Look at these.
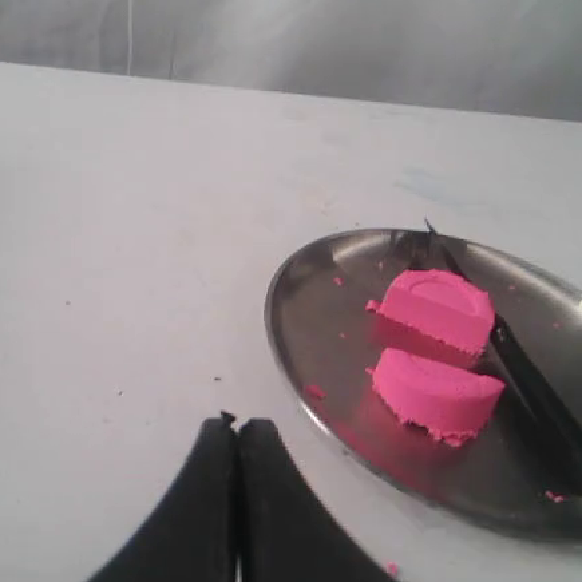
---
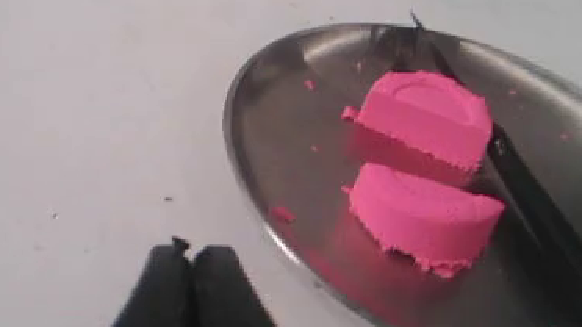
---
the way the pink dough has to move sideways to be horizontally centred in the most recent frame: left.
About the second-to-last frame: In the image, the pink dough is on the right.
